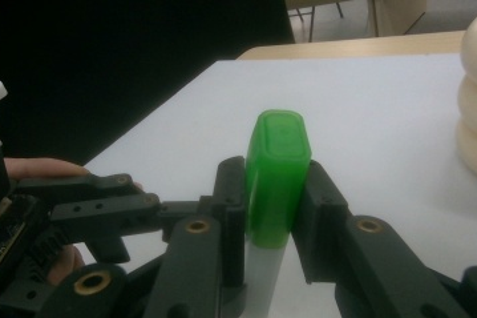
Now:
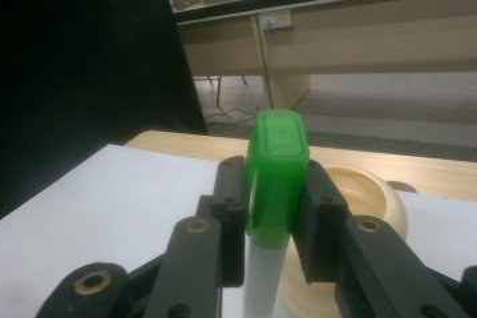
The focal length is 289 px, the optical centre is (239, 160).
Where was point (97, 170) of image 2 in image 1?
[210, 83]
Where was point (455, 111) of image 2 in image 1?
out of view
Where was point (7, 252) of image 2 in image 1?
[141, 151]
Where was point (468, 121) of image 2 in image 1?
out of view
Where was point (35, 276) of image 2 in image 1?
[169, 167]
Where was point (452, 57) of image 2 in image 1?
out of view
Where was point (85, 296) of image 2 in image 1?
on the gripper
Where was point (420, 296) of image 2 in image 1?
on the gripper
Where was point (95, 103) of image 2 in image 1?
[193, 37]
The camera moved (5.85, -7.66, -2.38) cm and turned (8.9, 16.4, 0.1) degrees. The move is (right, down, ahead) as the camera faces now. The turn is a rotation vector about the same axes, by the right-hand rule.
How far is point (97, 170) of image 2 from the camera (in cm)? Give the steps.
Match in image 1: (210, 83)
Lens distortion: small
Without the rotation = (210, 83) rotated by (-8.9, -16.4, -0.1) degrees = (123, 126)
Shift in y = 126 - 170 = -44 px
Pixels from centre = 126 - 160 = -34 px
Depth = (focal length × move down - pixels from centre × move ahead) / shift = (289 × (-7.66) - (-34) × (-2.38)) / (-44) = (-2213.74 - 80.92) / (-44) = -2294.66 / (-44) = 52.2 cm
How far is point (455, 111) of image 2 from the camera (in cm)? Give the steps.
Match in image 1: out of view, so can't triangulate
Depth ≈ 154.4 cm
